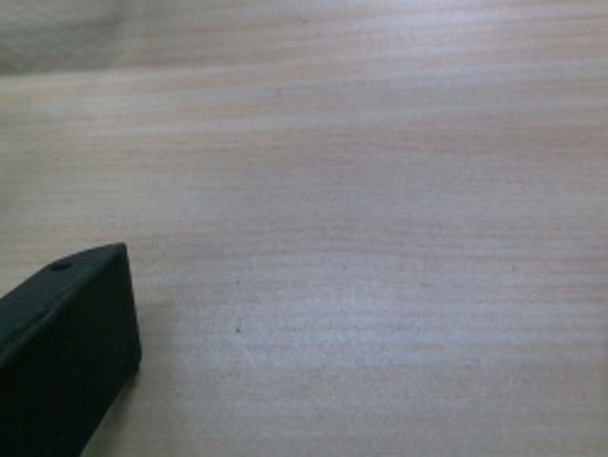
1. Give the depth of point (155, 23) relative to the camera.
(1) 12 inches
(2) 54 inches
(3) 6 inches
(4) 25 inches
(3) 6 inches
2. Straight-line distance, point (294, 299) to point (294, 428)? A rough figure will do.
1 inch.
3. What's the depth of point (225, 174) in this frame?
(1) 5 inches
(2) 3 inches
(3) 2 inches
(1) 5 inches
4. Quick check: how far is point (430, 336) from point (155, 23)?
(1) 6 inches
(2) 4 inches
(2) 4 inches
5. Point (294, 428) closer than 5 inches to the lens?
(1) Yes
(2) No
(1) Yes
